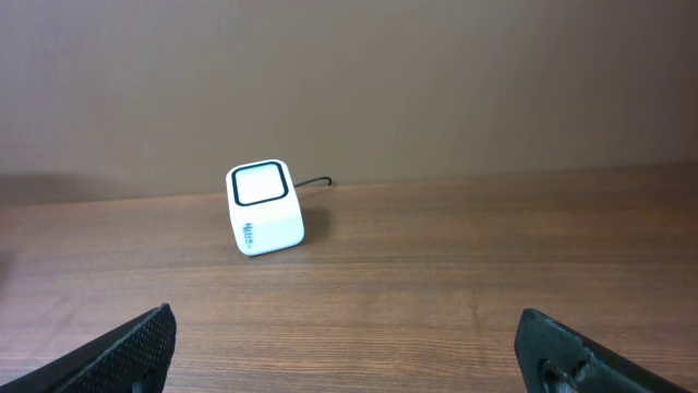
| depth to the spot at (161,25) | 554mm |
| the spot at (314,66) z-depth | 558mm |
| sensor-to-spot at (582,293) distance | 343mm |
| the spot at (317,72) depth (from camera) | 562mm |
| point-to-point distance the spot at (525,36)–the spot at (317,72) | 310mm |
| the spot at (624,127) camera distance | 551mm |
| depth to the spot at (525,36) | 506mm |
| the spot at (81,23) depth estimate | 566mm |
